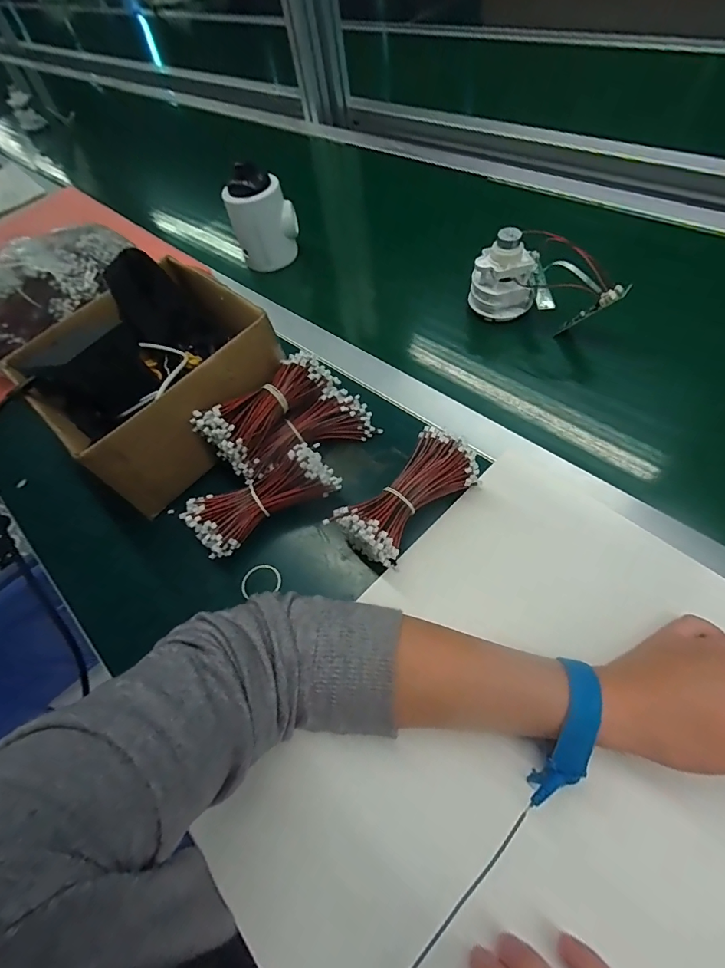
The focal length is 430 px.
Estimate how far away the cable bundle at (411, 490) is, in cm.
36.1
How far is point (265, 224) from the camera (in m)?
0.57
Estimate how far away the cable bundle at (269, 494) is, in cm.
37.9
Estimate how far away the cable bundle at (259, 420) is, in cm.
39.6
